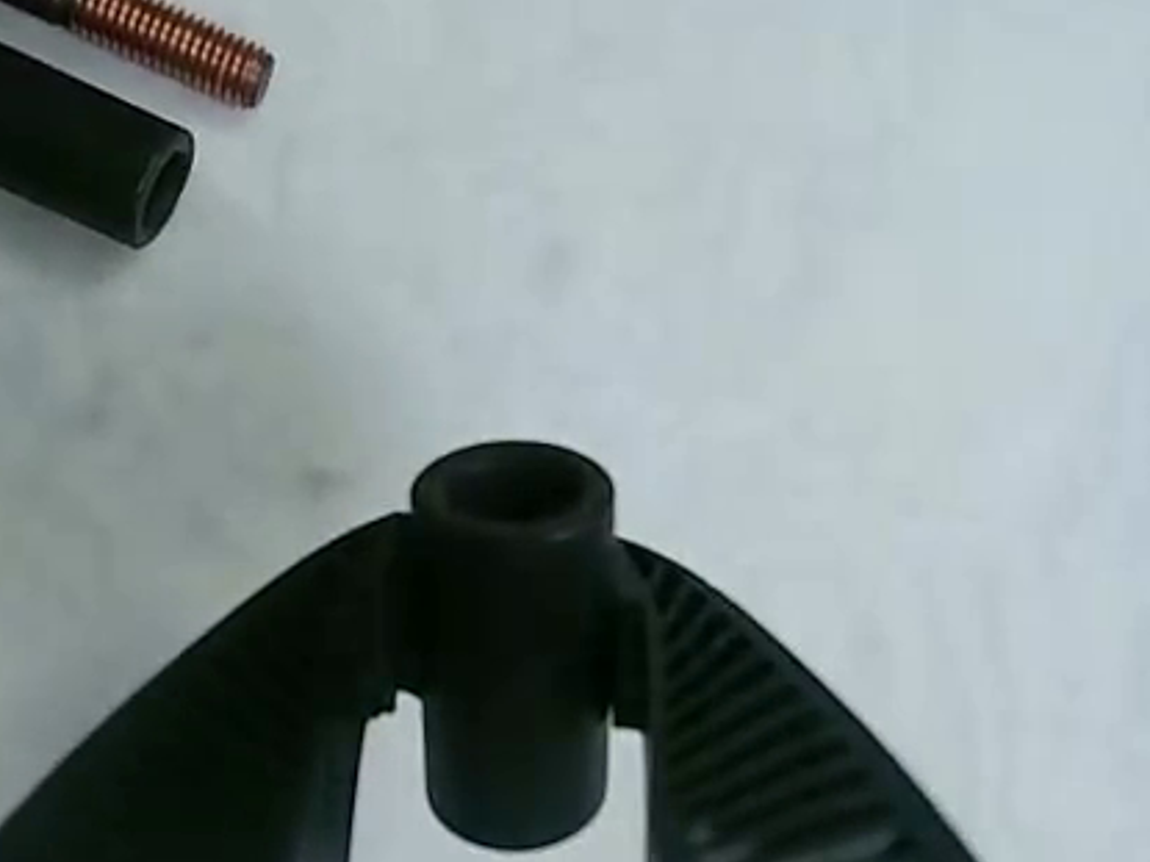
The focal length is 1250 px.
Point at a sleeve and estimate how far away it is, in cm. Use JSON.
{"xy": [511, 663], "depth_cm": 11.6}
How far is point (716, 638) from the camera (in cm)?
11.2
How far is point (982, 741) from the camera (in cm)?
18.1
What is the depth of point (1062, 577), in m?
0.185
